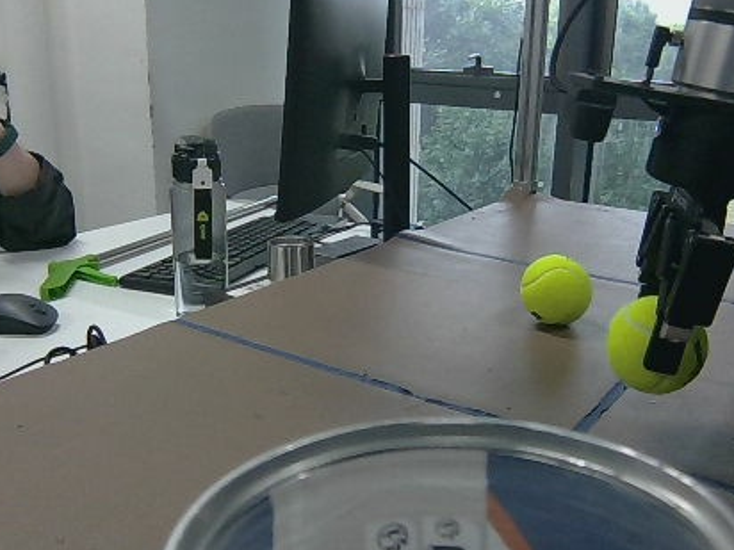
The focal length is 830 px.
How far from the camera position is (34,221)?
1328mm

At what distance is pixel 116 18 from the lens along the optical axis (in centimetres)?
230.4

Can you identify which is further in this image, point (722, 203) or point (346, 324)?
point (346, 324)

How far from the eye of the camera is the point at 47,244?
1.369m

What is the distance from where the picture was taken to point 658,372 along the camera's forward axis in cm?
50.8

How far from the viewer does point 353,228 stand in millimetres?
1531

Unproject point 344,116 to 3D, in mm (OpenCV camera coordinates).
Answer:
(-32, -230, 1204)

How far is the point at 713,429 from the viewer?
595mm

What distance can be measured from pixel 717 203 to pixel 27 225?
1125mm

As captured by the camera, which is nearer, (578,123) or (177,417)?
(578,123)

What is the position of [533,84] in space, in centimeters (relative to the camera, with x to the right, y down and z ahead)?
(26.7, -30.6, 133.2)

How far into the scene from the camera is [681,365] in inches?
20.13

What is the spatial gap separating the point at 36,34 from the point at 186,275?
174.3cm

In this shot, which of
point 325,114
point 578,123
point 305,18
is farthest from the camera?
point 325,114

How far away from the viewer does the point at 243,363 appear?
2.271 feet

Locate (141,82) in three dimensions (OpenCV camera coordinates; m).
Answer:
(-0.627, -0.536, 2.317)

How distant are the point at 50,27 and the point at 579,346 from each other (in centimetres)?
217.8

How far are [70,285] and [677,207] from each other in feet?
3.053

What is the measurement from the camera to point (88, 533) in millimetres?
462

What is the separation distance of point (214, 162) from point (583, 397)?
22.74 inches

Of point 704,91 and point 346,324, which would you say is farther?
point 346,324

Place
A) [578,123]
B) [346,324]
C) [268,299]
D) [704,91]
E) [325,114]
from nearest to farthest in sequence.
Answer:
1. [704,91]
2. [578,123]
3. [346,324]
4. [268,299]
5. [325,114]

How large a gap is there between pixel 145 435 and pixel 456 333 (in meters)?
0.314
